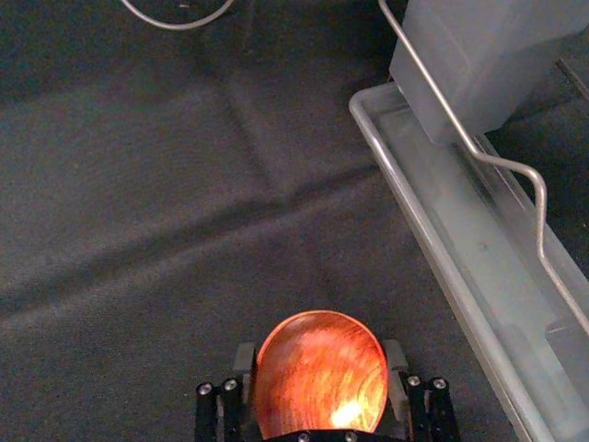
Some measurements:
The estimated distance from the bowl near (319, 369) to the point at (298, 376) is 0.9 cm.
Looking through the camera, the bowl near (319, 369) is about 15.4 cm away.
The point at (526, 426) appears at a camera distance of 17.3 cm.
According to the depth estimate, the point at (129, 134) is 23.8 cm from the camera.
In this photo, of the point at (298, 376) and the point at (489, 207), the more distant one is the point at (489, 207).
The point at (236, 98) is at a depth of 25.0 cm.
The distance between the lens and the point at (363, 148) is 23.5 cm.
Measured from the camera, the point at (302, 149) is 23.5 cm away.
